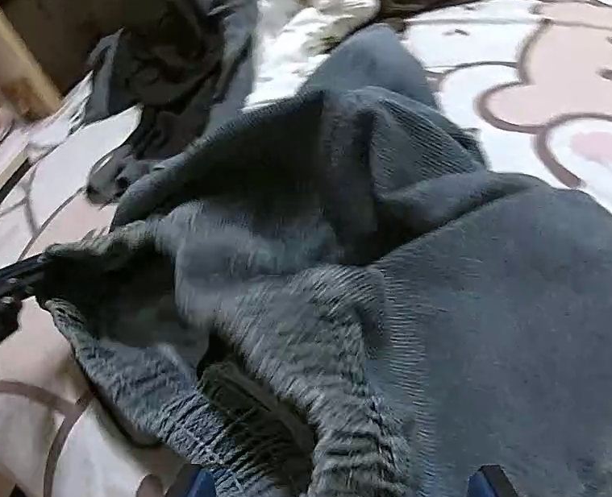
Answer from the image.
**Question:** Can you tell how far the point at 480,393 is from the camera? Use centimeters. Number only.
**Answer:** 16.3

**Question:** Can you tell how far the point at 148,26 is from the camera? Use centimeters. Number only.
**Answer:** 59.7

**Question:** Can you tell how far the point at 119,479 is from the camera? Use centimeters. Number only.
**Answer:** 24.0

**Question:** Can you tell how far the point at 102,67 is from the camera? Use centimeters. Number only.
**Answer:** 70.3

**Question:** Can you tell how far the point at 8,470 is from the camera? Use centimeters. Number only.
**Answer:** 29.1

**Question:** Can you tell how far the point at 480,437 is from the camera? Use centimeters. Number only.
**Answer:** 15.4

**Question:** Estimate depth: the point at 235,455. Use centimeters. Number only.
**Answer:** 18.5

